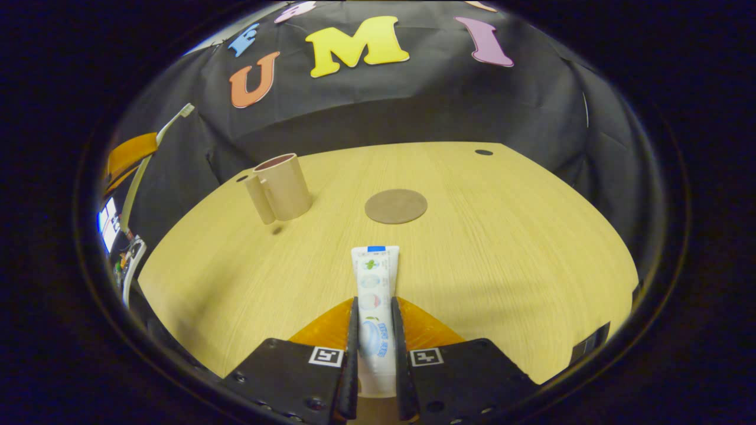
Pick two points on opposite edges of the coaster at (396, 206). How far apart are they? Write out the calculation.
True size ≈ 9.1 cm
Opposite edges: (364, 206), (427, 206)
Size in pixels = 427 - 364 = 63 px
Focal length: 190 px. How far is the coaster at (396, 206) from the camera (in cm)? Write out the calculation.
Distance from the camera = focal length × true size / size in pixels = 190 × 9.1 / 63 = 27.4 cm
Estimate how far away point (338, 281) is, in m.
0.170
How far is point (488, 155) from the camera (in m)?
0.420
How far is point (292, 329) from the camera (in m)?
0.126
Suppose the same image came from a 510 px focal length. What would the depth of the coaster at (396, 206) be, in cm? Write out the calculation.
Distance from the camera = focal length × true size / size in pixels = 510 × 9.1 / 63 = 73.7 cm
